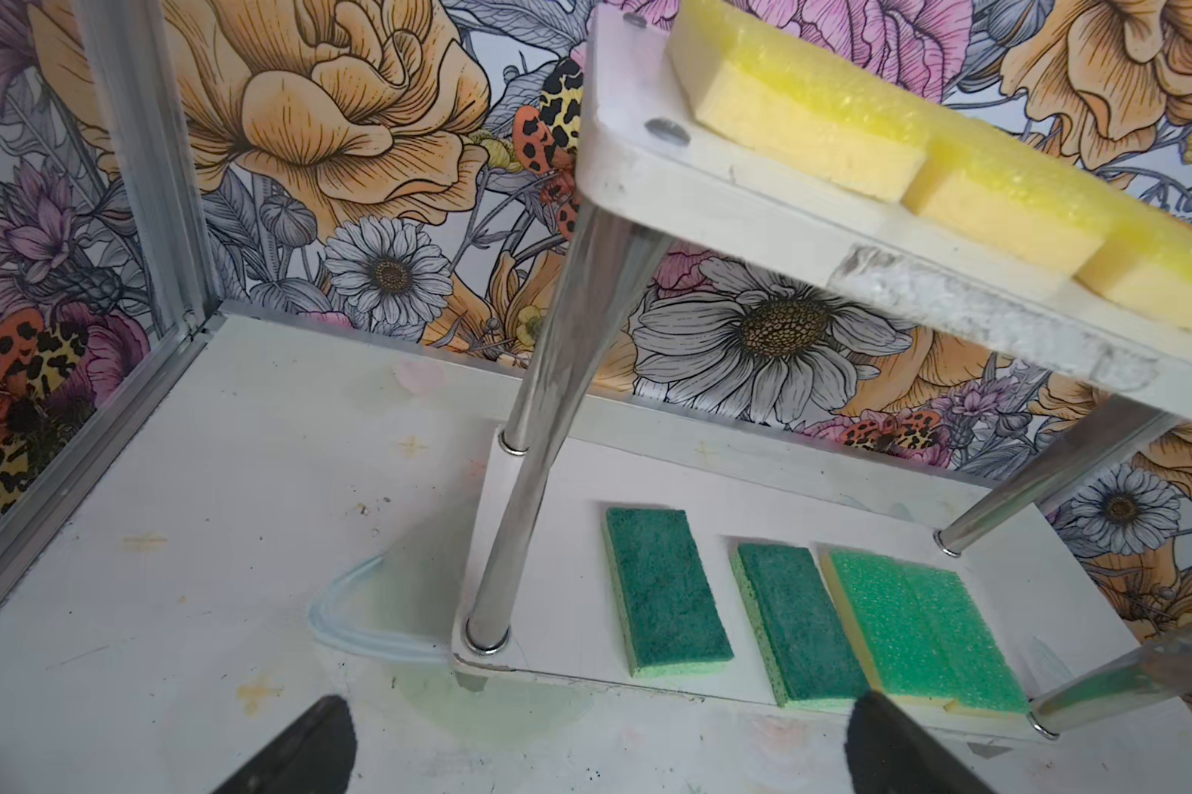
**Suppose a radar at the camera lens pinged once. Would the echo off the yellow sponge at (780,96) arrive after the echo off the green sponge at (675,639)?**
no

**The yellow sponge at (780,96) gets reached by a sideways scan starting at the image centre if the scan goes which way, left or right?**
right

